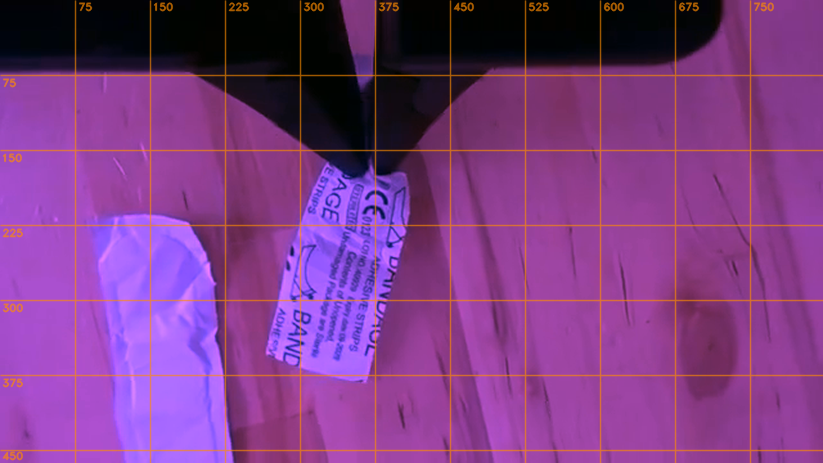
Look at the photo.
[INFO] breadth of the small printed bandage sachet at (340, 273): 21 mm
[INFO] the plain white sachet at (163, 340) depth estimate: 81 mm
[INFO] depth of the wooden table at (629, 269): 83 mm
